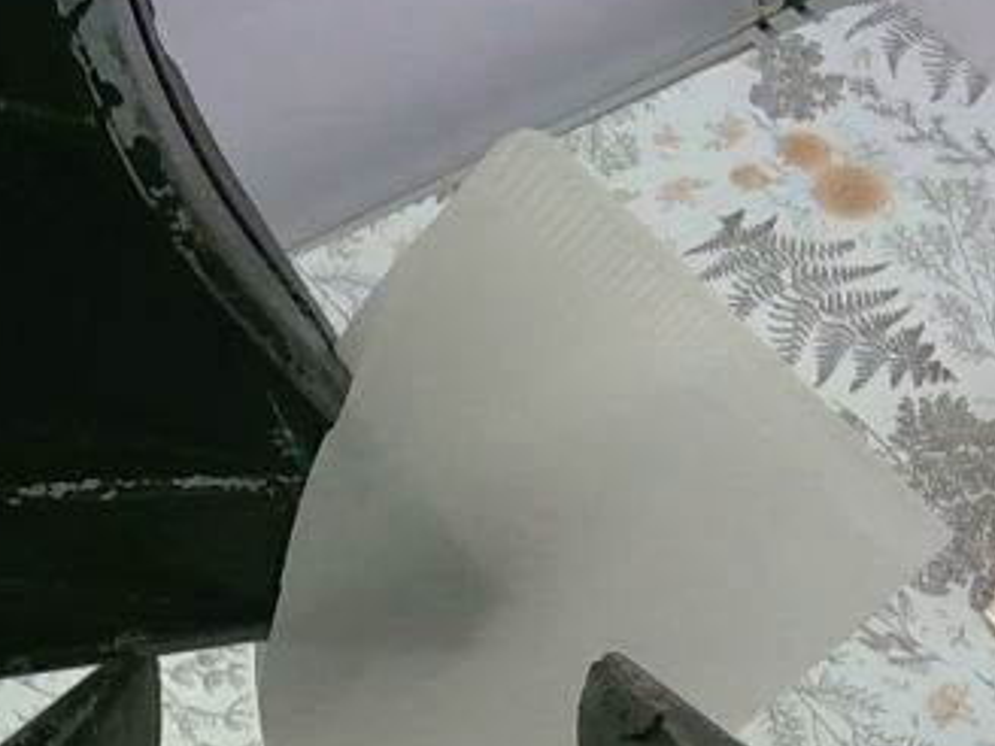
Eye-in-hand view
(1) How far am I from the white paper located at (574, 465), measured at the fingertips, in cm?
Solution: 3.8
